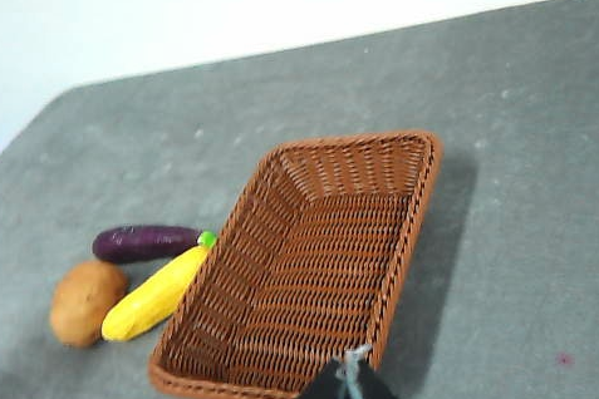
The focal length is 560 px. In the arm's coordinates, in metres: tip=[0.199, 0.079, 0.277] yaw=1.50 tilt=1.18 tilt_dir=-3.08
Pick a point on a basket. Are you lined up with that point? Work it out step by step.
Basket: at (308, 270)
Where the gripper would land if lowered vertically: below the picture
Offset right in the picture ≈ -0.121 m
Offset up in the picture ≈ 0.297 m
Picture right, in the arm's axes = (cos(yaw), sin(yaw)) = (cos(1.50), sin(1.50)) = (0.071, 0.997)
Picture up, in the arm's axes = (-sin(yaw), cos(yaw)) = (-0.997, 0.071)
Move = offset right · picture right + offset up · picture up = -0.121 · (0.071, 0.997) + 0.297 · (-0.997, 0.071) = (-0.305, -0.100) m
Goal = tip + move = (0.199, 0.079) + (-0.305, -0.100) = (-0.106, -0.021) m
Distance to move = √((-0.305)² + (-0.100)²) = 0.321 m
Lined up (within 0.02 m)? 0.321 ≥ 0.02, so no
